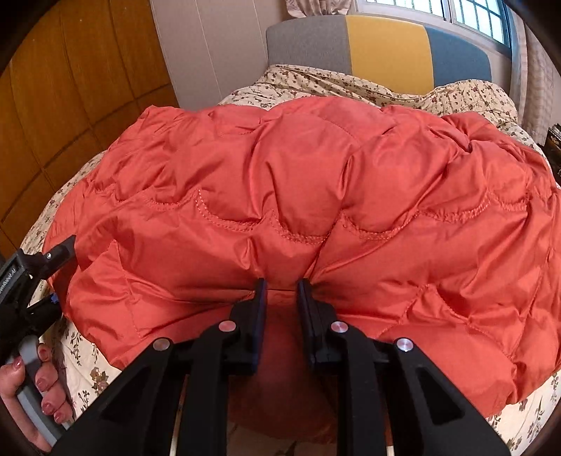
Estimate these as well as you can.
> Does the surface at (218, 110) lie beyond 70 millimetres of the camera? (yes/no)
yes
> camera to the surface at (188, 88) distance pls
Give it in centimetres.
130.7 centimetres
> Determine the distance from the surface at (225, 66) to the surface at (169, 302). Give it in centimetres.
158.9 centimetres
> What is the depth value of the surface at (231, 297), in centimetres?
11.7 centimetres
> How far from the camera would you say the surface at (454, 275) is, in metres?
0.092 metres
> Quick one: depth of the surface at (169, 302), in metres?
0.119 metres
